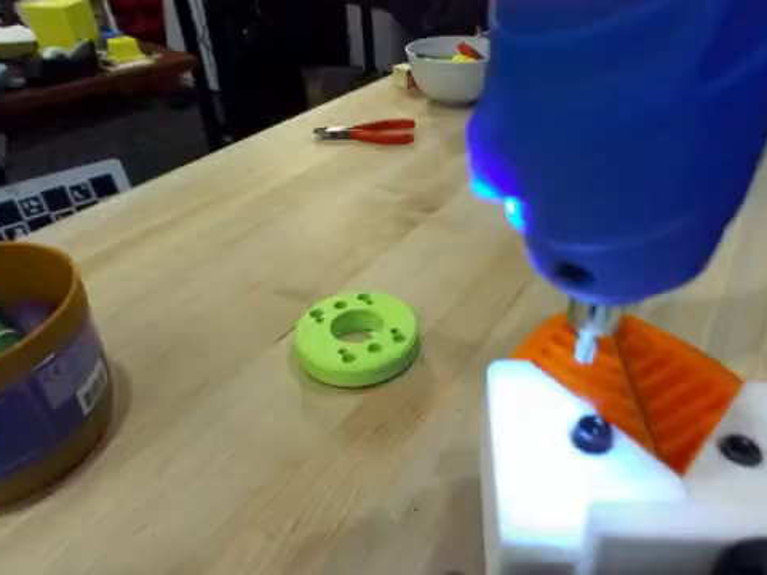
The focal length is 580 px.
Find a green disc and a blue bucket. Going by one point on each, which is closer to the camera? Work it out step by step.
Green disc: pixel (357, 339), depth ≈ 43.4 cm
Blue bucket: pixel (18, 384), depth ≈ 28.8 cm
Comparison: 28.8 < 43.4
Closer to the camera: blue bucket
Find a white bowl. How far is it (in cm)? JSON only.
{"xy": [446, 69], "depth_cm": 81.2}
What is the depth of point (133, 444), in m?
0.36
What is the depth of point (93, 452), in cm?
35.3
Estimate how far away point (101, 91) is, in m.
1.33
